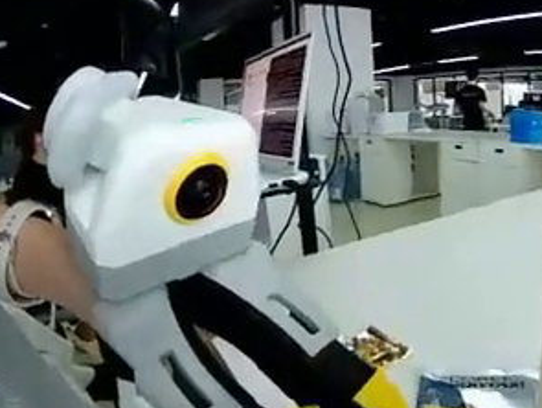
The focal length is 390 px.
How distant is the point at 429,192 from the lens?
12.735 feet

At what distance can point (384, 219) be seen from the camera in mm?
3460

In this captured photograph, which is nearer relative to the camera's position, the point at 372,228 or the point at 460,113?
the point at 372,228

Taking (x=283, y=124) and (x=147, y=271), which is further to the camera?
(x=283, y=124)

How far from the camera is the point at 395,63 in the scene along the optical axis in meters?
5.23

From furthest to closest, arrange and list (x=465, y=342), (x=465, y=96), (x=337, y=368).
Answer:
(x=465, y=96), (x=465, y=342), (x=337, y=368)

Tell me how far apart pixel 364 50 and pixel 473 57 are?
189.4cm

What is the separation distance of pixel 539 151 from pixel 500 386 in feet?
8.02

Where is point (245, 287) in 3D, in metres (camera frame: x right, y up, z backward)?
(-0.012, -0.036, -0.166)

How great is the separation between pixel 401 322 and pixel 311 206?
1.486 feet

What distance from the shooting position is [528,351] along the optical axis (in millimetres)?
283

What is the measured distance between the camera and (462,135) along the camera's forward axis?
10.500 feet

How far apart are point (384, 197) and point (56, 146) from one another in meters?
3.92

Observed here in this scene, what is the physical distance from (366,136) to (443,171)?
1.04 meters

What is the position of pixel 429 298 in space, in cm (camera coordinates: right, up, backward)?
(18.9, -11.5, -43.0)

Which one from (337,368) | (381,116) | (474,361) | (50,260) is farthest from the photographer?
(381,116)

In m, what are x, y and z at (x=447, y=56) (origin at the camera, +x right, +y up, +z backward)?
(2.418, 2.217, -4.904)

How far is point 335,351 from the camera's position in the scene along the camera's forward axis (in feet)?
0.48

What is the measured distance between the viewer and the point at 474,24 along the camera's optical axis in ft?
14.79

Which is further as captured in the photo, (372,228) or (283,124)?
(372,228)

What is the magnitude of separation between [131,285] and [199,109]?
0.07 meters

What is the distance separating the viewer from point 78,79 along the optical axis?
132 millimetres

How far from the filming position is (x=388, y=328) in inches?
15.17
